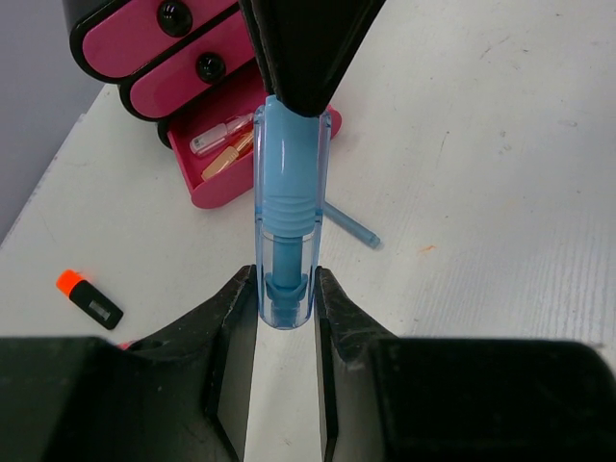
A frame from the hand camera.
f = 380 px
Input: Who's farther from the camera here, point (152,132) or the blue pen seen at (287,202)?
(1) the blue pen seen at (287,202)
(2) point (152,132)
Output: (2) point (152,132)
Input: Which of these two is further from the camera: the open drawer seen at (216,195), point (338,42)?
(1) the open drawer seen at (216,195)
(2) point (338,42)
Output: (1) the open drawer seen at (216,195)
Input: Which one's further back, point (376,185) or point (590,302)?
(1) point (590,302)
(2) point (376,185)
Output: (2) point (376,185)
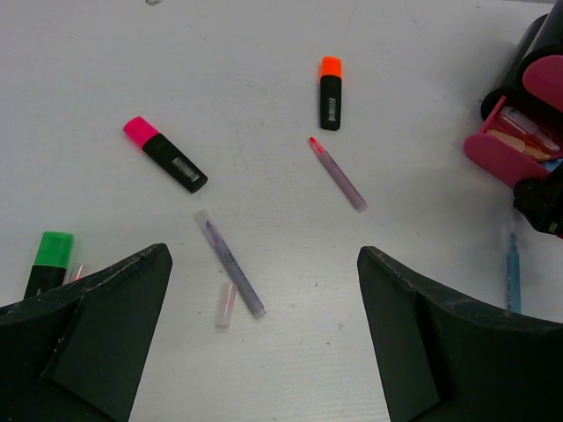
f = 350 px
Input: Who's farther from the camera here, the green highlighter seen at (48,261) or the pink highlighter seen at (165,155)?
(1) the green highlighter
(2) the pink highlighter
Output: (2) the pink highlighter
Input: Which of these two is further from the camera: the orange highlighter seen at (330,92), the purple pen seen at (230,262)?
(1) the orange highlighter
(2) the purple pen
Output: (1) the orange highlighter
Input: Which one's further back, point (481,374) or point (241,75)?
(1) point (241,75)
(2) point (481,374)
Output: (1) point (241,75)
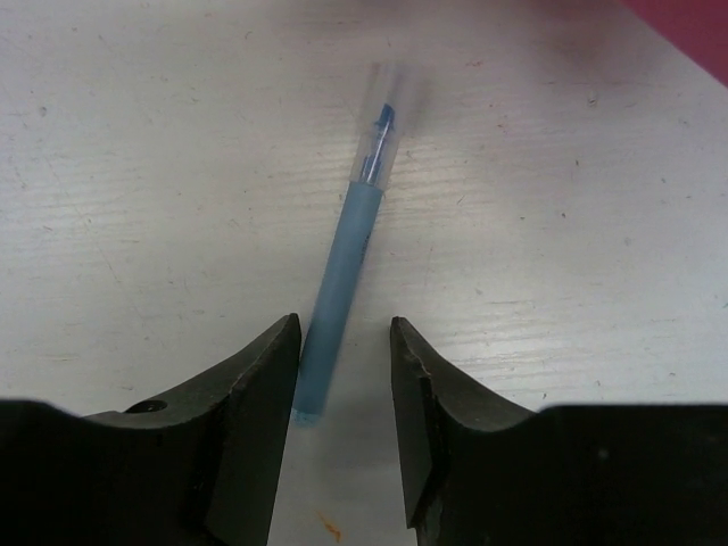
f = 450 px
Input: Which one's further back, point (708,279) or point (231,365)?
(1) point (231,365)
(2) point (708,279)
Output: (2) point (708,279)
